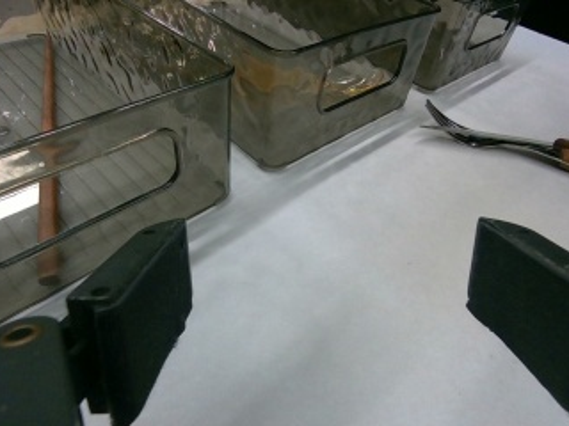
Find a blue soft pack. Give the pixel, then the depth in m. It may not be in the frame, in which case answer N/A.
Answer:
N/A
